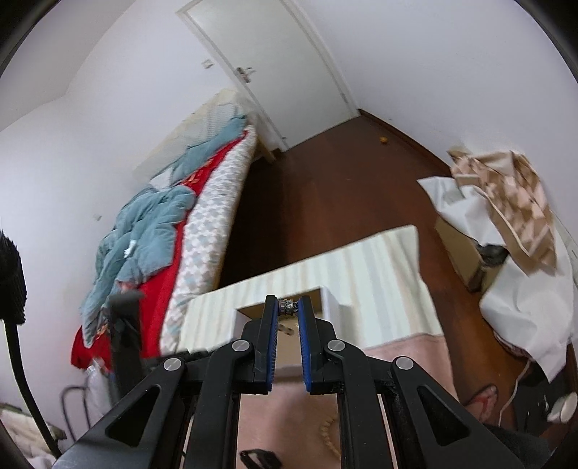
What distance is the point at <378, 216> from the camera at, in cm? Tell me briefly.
Roughly 106.2 cm.
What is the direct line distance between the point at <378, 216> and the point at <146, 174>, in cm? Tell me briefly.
approx 250.8 cm
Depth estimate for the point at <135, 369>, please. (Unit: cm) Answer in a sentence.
That's 11.2 cm.
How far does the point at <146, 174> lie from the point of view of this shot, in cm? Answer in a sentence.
It's 217.5 cm away.
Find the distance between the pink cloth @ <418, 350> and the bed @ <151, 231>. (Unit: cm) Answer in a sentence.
That's roughly 98.1 cm.
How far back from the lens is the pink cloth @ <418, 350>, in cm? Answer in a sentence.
The pink cloth @ <418, 350> sits about 25.4 cm away.
